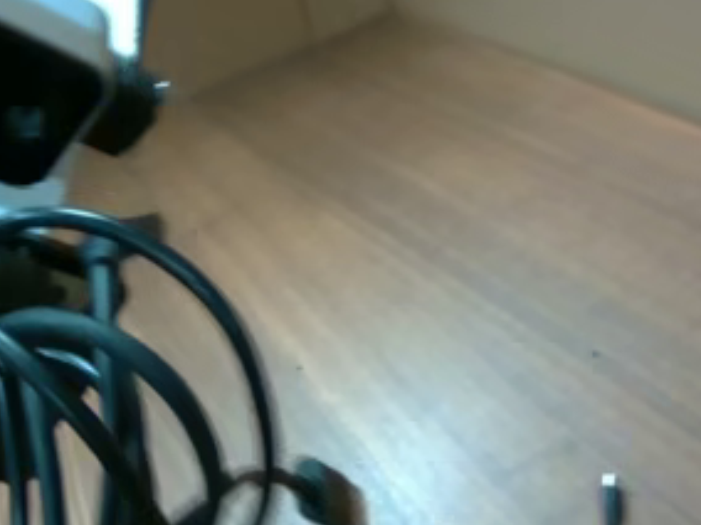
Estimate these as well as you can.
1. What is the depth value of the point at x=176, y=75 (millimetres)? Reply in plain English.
The point at x=176, y=75 appears at a camera distance of 886mm.
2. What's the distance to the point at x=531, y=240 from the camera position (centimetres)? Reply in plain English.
Relative to the camera, the point at x=531, y=240 sits at a depth of 59.1cm.
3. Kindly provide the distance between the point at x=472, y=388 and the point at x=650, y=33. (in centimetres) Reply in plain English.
From the point at x=472, y=388 to the point at x=650, y=33 it is 35.8cm.
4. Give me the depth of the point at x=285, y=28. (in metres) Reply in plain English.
Measured from the camera, the point at x=285, y=28 is 0.926m away.
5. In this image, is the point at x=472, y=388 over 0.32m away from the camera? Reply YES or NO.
YES
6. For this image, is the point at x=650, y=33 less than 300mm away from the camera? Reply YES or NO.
NO
